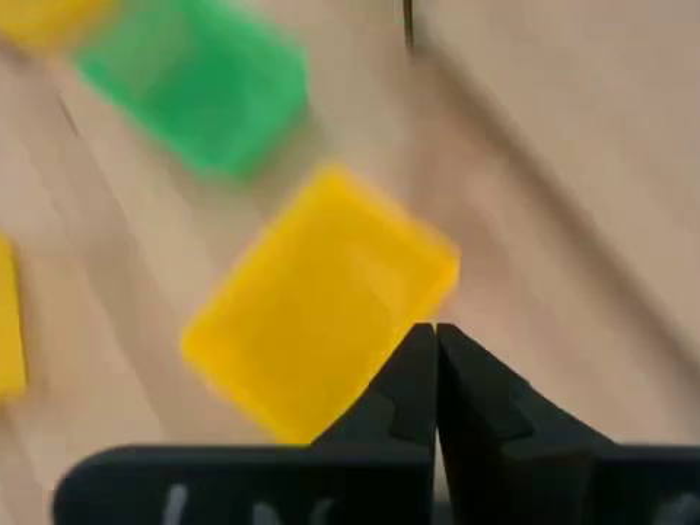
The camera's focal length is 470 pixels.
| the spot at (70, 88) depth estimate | 419 mm |
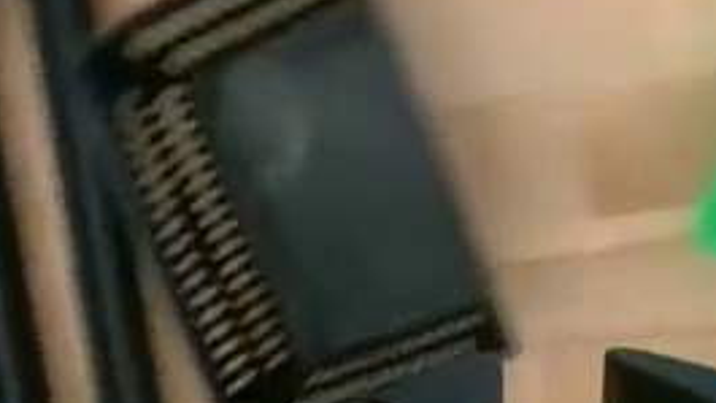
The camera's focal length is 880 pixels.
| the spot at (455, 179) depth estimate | 326 mm |
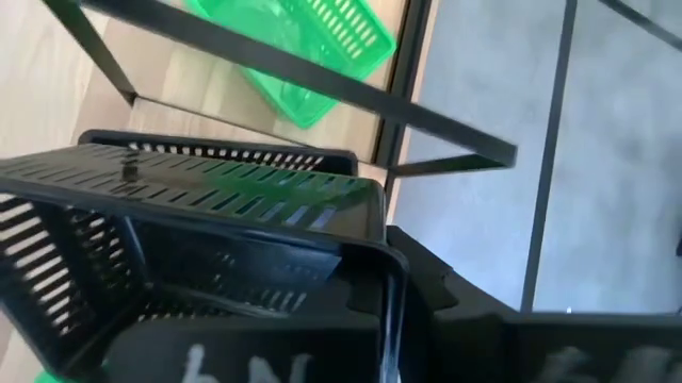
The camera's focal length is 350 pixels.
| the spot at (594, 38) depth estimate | 1601 mm |
